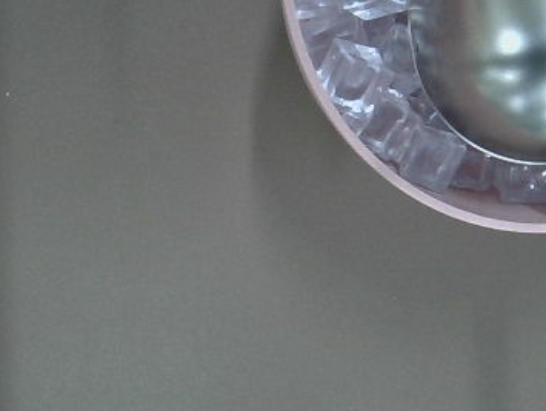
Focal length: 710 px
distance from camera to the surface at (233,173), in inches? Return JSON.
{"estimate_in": 13.4}
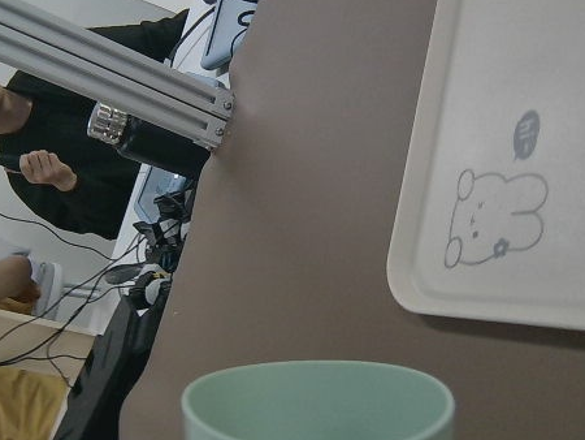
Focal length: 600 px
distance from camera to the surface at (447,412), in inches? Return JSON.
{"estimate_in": 5.4}
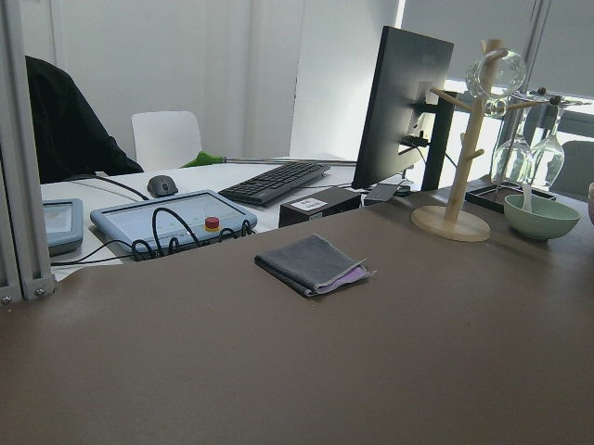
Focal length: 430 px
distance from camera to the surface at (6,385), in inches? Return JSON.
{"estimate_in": 14.7}
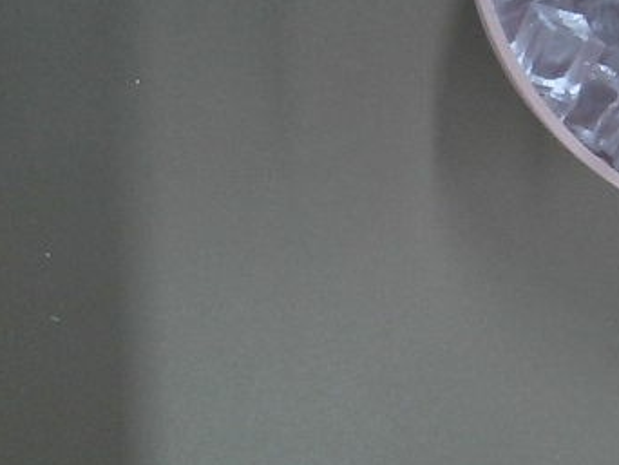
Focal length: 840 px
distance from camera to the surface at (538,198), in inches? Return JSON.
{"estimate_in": 13.0}
